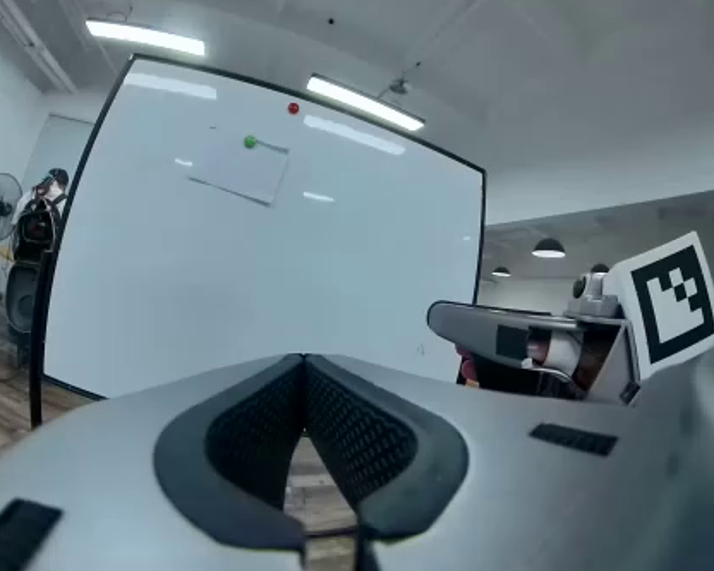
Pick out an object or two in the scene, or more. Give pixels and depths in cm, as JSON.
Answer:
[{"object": "green magnet", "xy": [249, 144], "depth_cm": 51.6}, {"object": "red magnet", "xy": [294, 108], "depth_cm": 54.9}]

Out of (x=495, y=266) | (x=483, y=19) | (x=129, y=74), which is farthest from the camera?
(x=495, y=266)

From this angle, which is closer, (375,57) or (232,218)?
(232,218)

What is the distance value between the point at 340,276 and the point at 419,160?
1.423ft

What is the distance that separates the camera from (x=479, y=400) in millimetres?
77

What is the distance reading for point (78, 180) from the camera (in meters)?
0.349

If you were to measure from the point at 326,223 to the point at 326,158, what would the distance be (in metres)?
0.173

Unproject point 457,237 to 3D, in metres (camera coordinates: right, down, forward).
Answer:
(0.324, -0.144, 0.811)

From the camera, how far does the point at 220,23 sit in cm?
154.0

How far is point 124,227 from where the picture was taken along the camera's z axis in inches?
16.50

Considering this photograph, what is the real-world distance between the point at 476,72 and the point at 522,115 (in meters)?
0.735

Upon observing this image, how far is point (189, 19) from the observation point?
142.1 centimetres

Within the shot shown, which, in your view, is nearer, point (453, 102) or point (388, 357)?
point (388, 357)

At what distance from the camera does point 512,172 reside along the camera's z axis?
9.515ft

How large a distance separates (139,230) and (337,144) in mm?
534

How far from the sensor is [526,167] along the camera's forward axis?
2733mm

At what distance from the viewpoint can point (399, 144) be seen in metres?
0.693

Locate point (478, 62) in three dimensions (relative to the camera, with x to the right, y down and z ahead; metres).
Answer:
(1.286, -2.047, 1.859)
